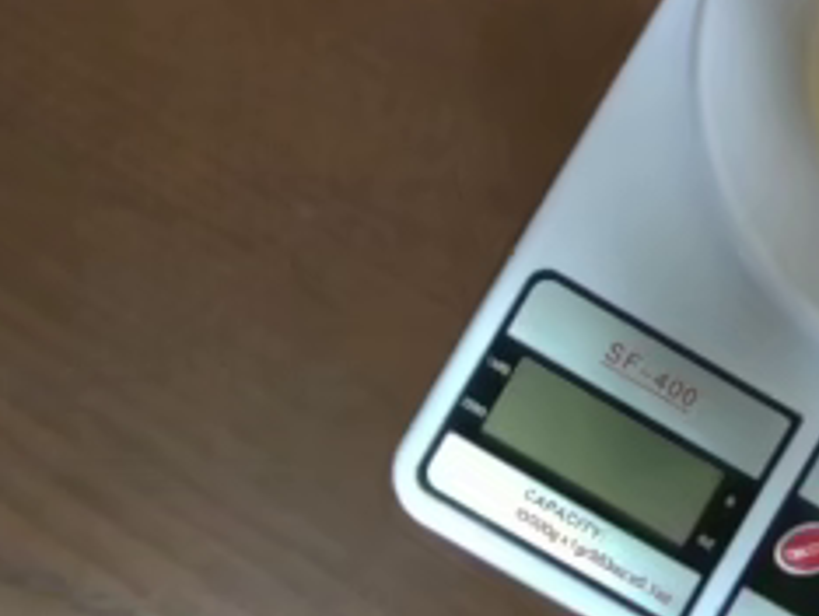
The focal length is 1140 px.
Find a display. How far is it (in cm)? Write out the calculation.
Location: (558, 425)
Endpoints: (501, 392), (700, 509)
Span in the image = √((700 − 501)² + (509 − 392)²) = 231 px
True span ≈ 5.1 cm
Distance = focal length × true span ÷ span in the image = 1140 × 5.1 ÷ 231 = 25.2 cm
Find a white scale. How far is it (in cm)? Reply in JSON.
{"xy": [799, 453], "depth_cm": 25.1}
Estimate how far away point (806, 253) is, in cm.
23.8
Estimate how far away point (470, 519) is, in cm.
24.8
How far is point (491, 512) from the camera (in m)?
0.248
